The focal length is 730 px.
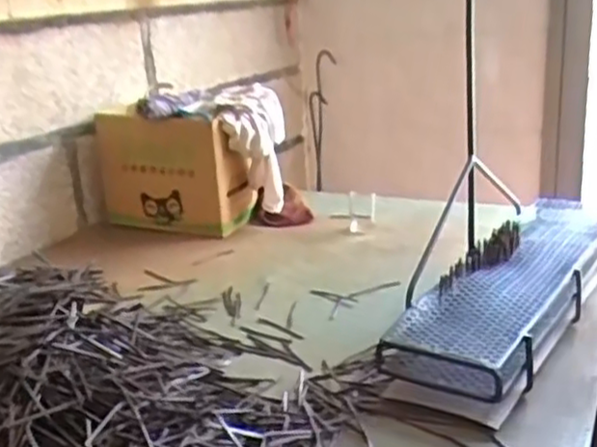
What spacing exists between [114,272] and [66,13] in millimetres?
567

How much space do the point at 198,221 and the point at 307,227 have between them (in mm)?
229

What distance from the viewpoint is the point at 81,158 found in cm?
162.0

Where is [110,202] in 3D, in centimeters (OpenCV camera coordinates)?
(-41.7, -4.6, 163.1)

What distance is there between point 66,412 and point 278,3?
1.861 m

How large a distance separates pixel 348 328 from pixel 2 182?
2.565 ft

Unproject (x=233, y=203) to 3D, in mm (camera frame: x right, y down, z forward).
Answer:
(-131, -40, 1490)

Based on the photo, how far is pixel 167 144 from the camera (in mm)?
1484

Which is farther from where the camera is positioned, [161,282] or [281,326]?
[161,282]

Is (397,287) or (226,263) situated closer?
(397,287)

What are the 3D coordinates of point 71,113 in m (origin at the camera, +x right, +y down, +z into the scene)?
(-0.489, -0.238, 1.586)

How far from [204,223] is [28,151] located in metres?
0.380

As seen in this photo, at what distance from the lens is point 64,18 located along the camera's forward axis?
1.526 meters

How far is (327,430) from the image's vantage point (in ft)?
2.678

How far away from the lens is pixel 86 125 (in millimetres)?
1602

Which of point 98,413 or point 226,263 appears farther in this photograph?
point 226,263

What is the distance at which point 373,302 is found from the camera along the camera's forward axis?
3.840 ft

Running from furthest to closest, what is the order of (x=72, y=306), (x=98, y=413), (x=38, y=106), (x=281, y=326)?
(x=38, y=106) → (x=281, y=326) → (x=72, y=306) → (x=98, y=413)

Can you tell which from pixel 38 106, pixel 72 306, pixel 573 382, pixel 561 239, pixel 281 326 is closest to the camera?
pixel 72 306

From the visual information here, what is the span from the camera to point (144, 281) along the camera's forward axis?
1333 millimetres

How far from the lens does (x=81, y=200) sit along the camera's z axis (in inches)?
64.06

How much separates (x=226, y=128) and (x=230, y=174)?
0.101 meters

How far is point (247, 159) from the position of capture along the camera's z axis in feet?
4.989
